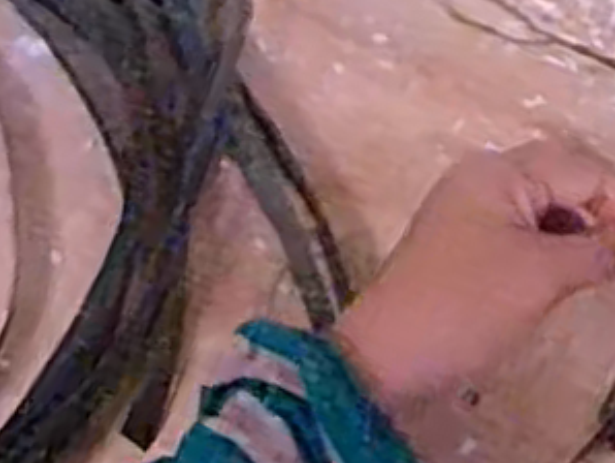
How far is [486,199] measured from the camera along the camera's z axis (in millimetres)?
444

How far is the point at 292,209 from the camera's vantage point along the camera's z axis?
0.530 metres

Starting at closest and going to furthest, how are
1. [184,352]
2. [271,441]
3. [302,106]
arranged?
[271,441], [184,352], [302,106]

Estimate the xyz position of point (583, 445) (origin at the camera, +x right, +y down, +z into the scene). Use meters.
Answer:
(0.100, 0.077, 0.491)

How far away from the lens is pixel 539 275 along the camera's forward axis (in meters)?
0.439

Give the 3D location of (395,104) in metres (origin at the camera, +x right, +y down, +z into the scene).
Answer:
(0.037, -0.054, 0.575)

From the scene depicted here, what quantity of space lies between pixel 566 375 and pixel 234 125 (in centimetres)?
16.4

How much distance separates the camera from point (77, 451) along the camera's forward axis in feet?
1.602

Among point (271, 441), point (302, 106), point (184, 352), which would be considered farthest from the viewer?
point (302, 106)

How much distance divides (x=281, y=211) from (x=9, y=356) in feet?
0.382

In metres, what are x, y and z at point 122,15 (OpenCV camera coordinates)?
(-0.079, -0.092, 0.577)

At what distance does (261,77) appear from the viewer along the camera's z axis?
58.1 centimetres

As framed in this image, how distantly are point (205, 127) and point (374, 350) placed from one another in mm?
154

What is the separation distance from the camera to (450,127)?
1.867 feet

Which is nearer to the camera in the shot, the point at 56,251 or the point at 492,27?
the point at 56,251

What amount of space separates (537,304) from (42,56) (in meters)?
0.257

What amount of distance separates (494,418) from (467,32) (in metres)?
0.186

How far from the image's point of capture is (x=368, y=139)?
56.6 centimetres

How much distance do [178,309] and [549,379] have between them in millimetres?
141

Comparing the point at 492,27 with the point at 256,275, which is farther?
the point at 492,27

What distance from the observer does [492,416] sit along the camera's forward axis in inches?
19.54

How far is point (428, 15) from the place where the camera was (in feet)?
1.975

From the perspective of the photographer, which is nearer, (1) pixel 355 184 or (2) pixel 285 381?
(2) pixel 285 381
